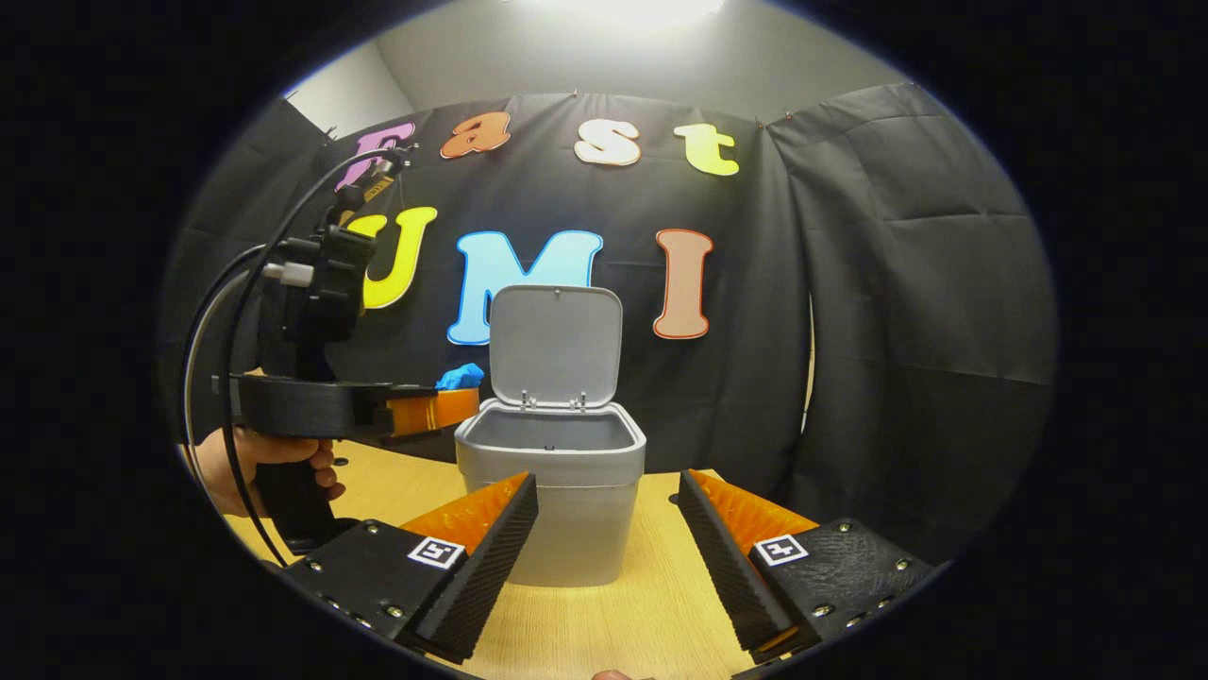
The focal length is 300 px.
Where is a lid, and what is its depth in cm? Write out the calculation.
Position in the image: (555, 322)
Endpoints: (490, 344), (620, 348)
Span in pixels = sqrt((620 - 490)^2 + (348 - 344)^2) = 130 px
True span: about 19.3 cm
Distance from the camera = focal length * true span / span in pixels = 300 * 19.3 / 130 = 44.5 cm
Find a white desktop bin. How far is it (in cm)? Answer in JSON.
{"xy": [551, 428], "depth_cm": 44.7}
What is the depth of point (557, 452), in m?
0.252
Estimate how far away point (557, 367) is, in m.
0.441
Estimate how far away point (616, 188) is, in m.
0.664
